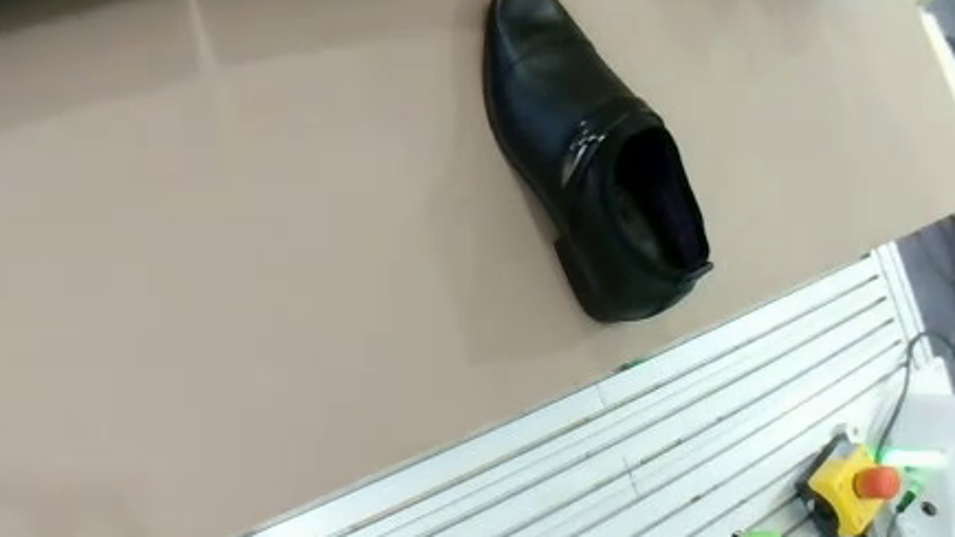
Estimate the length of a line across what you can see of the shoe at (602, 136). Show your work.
Actual span ≈ 9.9 cm
Edge pixels: (525, 177), (652, 111)
Span in pixels = sqrt((652 - 525)^2 + (177 - 111)^2) = 143 px
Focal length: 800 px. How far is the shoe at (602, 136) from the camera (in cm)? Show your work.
Depth = focal length * actual span / span in pixels = 800 * 9.9 / 143 = 55.4 cm
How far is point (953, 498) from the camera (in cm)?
82.7
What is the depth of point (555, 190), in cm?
53.0
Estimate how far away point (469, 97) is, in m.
0.565
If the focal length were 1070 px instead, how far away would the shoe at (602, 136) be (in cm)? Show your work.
Depth = focal length * actual span / span in pixels = 1070 * 9.9 / 143 = 74.1 cm
